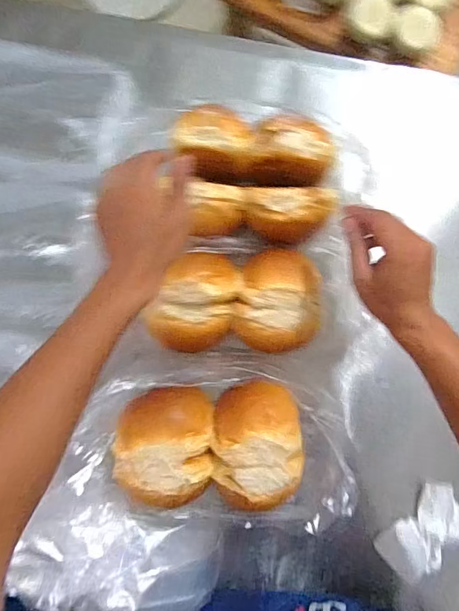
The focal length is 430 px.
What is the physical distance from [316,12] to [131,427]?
0.940 meters

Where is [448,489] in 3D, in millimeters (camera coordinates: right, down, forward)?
(308, 254, 605)

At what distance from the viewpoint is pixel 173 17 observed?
1328mm

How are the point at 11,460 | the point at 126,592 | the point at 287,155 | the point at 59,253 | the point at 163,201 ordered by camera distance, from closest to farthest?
1. the point at 11,460
2. the point at 163,201
3. the point at 287,155
4. the point at 126,592
5. the point at 59,253

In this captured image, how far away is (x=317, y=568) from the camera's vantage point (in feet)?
2.103

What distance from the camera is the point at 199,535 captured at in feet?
2.031

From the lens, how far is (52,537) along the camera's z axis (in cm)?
57.9

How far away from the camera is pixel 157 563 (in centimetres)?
58.3

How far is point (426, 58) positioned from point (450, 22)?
5.30 inches

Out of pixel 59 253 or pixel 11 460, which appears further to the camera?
pixel 59 253

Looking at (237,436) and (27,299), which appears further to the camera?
(27,299)

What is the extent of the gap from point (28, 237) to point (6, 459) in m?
0.360

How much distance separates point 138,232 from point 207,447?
11.13 inches

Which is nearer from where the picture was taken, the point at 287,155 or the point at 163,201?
the point at 163,201

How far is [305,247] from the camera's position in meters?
0.565

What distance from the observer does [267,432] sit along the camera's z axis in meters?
0.533

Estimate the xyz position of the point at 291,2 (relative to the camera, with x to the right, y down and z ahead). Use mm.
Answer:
(142, -700, 909)

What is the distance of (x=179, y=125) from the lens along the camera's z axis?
0.528m

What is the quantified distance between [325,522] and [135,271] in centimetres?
38.4

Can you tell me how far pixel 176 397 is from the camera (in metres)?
0.574

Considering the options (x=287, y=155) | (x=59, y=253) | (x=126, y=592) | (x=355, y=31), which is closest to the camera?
(x=287, y=155)

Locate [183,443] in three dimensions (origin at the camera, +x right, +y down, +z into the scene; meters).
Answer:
(-0.051, 0.161, 0.549)

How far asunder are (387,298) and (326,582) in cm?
43.9
